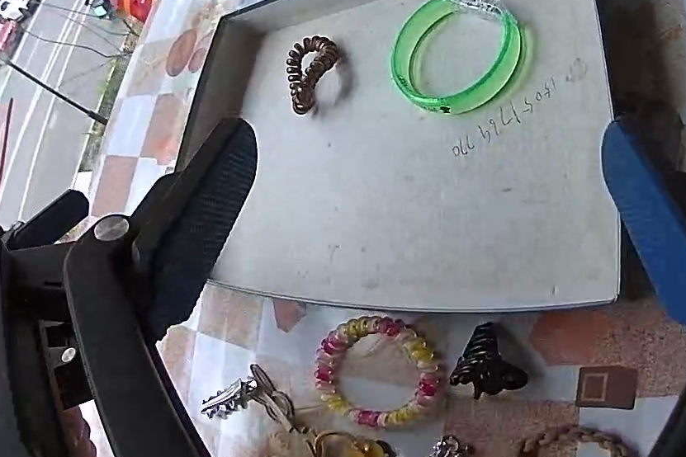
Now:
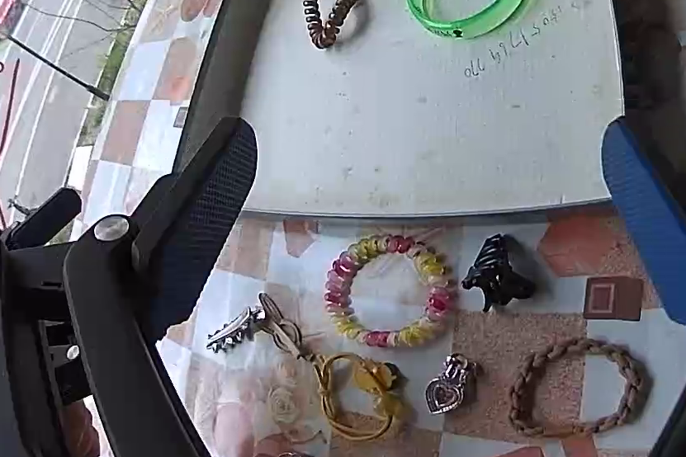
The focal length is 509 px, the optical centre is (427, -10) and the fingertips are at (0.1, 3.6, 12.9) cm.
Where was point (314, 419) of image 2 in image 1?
out of view
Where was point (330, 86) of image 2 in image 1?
[315, 158]
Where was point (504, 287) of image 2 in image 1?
[494, 379]
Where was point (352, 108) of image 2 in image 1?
[337, 183]
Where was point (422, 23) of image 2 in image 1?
[407, 96]
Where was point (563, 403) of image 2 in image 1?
out of view
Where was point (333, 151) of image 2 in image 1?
[319, 227]
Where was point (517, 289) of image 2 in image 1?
[507, 379]
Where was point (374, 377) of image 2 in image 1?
[366, 454]
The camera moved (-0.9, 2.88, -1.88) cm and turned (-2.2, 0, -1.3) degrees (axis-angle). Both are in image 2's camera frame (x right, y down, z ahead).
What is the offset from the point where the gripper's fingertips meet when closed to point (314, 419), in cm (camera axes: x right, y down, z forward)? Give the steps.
Same point in image 1: out of view, so can't triangulate
Depth ≈ 19.7 cm
Right of the camera ≈ -6.2 cm
Down from the camera ≈ 23.3 cm
From the fingertips = (right, down, depth) - fingertips = (-6.2, 23.3, 19.7) - (0.1, 3.6, 12.9) = (-6.3, 19.7, 6.8) cm
Between the fingers? no
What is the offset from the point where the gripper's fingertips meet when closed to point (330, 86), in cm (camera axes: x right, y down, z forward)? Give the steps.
Same point in image 1: (315, 158)
Lens distortion: too large to triangulate
Depth ≈ 32.3 cm
Right of the camera ≈ -6.3 cm
Down from the camera ≈ 6.2 cm
From the fingertips = (right, down, depth) - fingertips = (-6.3, 6.2, 32.3) - (0.1, 3.6, 12.9) = (-6.4, 2.6, 19.4) cm
Between the fingers? no
